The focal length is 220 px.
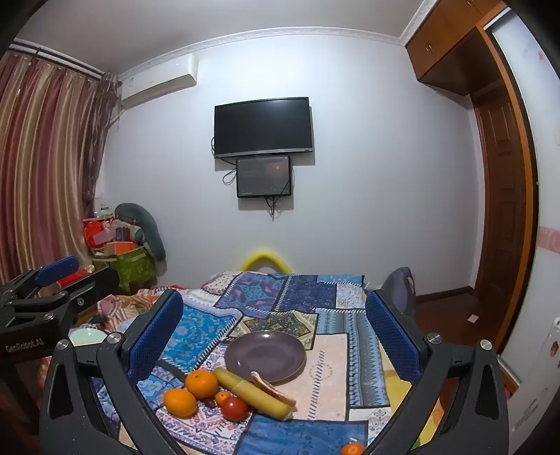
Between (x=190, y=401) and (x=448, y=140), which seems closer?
(x=190, y=401)

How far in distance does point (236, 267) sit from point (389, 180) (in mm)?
1381

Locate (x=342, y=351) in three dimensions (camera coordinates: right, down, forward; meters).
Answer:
(0.173, 0.300, 0.465)

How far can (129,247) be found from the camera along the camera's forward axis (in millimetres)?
1453

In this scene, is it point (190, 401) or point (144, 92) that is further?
point (144, 92)

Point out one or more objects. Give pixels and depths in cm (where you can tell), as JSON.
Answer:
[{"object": "patchwork cloth", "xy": [333, 367], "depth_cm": 41.6}, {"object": "dark small fruit", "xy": [209, 403], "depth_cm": 30.7}, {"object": "red tomato", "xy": [233, 408], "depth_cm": 27.4}, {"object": "empty purple plate", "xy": [264, 355], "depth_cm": 47.1}, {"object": "pale bowl", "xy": [87, 336]}]

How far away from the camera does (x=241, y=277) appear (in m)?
0.889

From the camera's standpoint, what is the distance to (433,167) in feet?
4.555

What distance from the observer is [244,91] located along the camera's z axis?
4.817ft

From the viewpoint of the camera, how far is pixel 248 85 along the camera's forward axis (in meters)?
1.455

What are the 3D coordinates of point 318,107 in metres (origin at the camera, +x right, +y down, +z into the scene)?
(0.343, -0.951, 1.434)

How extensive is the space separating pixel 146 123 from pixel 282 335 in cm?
207.3

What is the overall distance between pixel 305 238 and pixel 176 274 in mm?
1160

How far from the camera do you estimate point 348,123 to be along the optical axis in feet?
4.687

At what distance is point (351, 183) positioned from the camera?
4.921 feet

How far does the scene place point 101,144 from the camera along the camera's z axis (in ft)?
5.157

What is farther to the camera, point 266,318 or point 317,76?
point 317,76

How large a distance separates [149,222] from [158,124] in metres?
0.884
